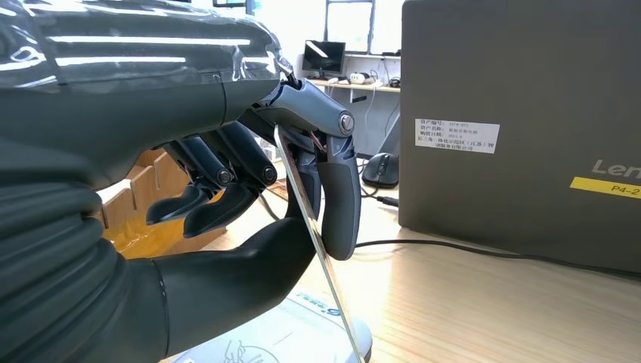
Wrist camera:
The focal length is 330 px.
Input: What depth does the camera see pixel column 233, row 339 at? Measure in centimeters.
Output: I'd say 16.9 centimeters.
